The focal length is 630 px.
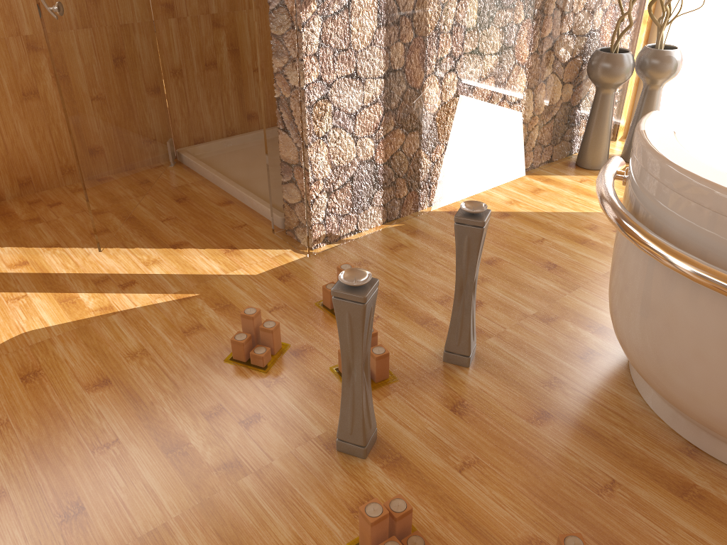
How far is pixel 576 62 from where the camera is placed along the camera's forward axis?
2869 mm

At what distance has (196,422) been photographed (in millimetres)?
1591

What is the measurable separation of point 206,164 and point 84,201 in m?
0.56

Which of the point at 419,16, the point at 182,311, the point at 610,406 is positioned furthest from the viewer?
the point at 419,16

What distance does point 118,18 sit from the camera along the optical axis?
2428mm

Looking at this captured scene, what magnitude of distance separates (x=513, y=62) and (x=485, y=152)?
0.38 m

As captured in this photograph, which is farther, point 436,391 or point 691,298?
point 436,391

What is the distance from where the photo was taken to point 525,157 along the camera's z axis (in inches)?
115

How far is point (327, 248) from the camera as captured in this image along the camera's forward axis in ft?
7.73

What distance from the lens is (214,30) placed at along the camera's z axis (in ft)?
9.95

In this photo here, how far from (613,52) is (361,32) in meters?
1.33

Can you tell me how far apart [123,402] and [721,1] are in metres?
3.05

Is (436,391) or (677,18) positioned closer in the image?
(436,391)

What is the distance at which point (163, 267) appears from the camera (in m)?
2.25

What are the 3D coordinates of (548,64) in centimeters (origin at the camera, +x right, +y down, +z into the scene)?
(81, -91, 275)

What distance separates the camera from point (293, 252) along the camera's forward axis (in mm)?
2345

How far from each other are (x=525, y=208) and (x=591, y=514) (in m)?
1.54

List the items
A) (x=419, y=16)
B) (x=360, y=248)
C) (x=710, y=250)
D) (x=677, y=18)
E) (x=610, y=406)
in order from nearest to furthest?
(x=710, y=250) → (x=610, y=406) → (x=419, y=16) → (x=360, y=248) → (x=677, y=18)

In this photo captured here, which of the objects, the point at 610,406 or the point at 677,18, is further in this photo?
the point at 677,18

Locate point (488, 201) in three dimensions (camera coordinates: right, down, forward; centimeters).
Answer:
(54, -31, 272)

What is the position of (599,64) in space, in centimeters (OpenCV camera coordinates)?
(104, -92, 278)

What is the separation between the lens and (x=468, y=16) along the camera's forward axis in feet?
7.64

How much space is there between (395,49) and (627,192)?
106cm
